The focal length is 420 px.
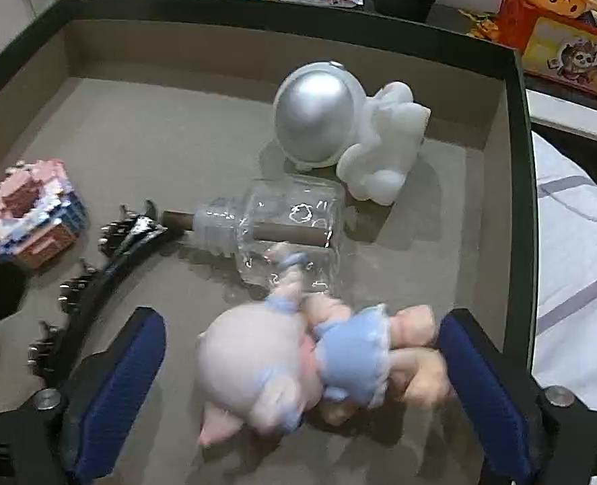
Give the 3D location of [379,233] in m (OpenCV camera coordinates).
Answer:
(0.036, -0.004, 0.180)

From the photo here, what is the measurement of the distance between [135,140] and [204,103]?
0.147 ft

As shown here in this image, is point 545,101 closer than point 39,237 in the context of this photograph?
No

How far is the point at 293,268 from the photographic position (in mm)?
149

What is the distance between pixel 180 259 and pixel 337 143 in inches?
3.26

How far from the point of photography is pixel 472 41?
0.549 feet

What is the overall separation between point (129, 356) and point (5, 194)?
0.438ft

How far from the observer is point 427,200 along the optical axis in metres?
0.187

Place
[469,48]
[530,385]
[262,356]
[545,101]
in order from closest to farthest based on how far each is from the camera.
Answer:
[530,385] → [262,356] → [469,48] → [545,101]

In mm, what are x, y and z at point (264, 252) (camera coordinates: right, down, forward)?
(-12, 4, 154)

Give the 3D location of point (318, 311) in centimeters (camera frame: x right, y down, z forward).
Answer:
(0.6, 2.2, 13.1)

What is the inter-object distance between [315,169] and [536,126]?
667 millimetres

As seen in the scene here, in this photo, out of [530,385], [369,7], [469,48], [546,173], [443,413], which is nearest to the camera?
[530,385]

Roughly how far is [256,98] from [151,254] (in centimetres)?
10.7

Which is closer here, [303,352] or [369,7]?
[303,352]

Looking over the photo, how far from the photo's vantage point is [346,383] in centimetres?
11.9

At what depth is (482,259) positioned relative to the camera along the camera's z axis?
0.525 ft

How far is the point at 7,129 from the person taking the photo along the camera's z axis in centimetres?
20.3

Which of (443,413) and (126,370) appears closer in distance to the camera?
(126,370)

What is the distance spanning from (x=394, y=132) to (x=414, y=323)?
7.5cm

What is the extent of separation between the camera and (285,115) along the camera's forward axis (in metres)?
0.167

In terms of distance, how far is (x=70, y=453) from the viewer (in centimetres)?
6.2

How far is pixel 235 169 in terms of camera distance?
199mm
